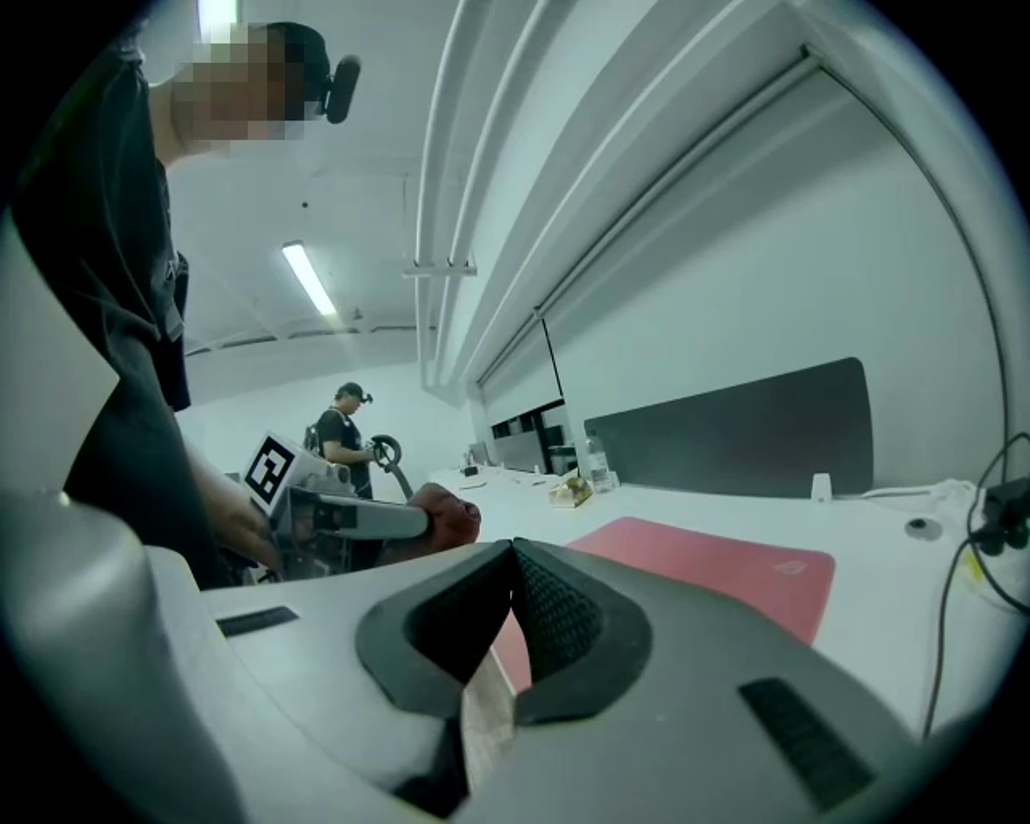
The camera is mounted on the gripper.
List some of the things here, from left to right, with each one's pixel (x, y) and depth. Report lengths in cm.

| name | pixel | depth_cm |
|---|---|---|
| gray desk divider panel | [523, 451] | 149.2 |
| clear plastic bottle | [599, 475] | 77.9 |

